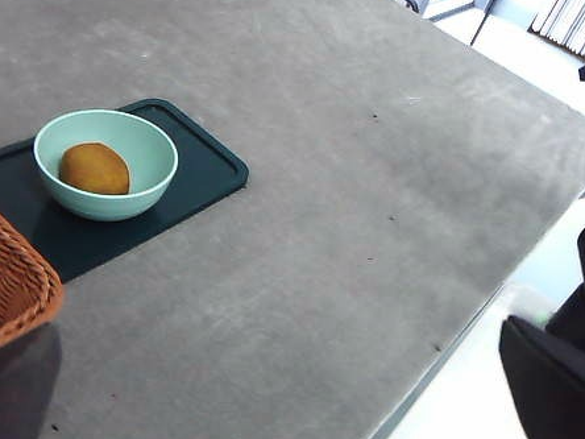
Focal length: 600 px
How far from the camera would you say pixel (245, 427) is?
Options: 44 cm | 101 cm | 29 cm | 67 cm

44 cm

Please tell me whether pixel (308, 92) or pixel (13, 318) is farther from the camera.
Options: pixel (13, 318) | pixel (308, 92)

pixel (308, 92)

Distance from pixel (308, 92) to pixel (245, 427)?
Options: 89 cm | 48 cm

48 cm

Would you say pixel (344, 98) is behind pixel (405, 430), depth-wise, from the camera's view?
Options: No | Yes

Yes

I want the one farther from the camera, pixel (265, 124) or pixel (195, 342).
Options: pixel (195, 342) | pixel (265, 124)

pixel (265, 124)

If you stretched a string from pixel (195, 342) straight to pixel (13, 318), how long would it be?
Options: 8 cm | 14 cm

14 cm

